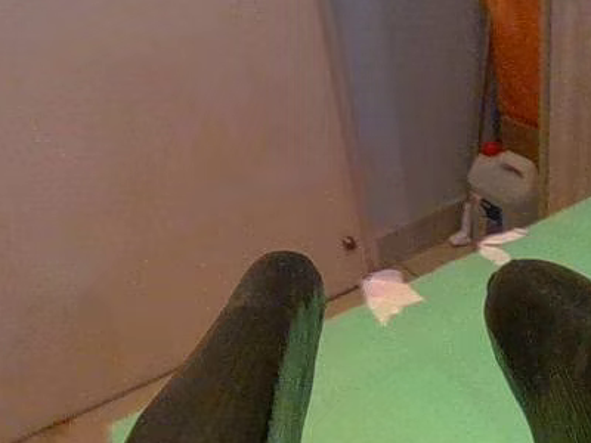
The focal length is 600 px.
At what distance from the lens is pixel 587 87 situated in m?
0.829

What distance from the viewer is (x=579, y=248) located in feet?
1.624

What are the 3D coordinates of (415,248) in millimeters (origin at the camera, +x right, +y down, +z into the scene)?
(263, 62, 1277)

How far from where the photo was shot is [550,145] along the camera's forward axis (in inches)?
36.56

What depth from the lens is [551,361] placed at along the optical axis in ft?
0.248

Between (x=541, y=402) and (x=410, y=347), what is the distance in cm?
38.0

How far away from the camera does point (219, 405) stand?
0.062 meters

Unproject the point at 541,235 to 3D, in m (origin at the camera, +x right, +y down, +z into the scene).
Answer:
(0.224, 0.013, 0.522)

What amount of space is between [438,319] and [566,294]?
403 mm

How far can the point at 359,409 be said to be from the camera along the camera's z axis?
0.414m

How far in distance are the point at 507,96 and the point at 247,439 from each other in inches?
44.02

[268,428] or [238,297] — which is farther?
[238,297]

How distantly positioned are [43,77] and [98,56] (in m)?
0.080

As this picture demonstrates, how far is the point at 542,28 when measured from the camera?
0.861m

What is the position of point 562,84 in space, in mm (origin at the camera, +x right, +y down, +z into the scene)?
(404, -208, 867)

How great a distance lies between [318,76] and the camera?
1.020m

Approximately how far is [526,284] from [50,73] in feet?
3.006

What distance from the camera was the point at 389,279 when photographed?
0.521 m

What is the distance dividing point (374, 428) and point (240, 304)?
1.139 feet
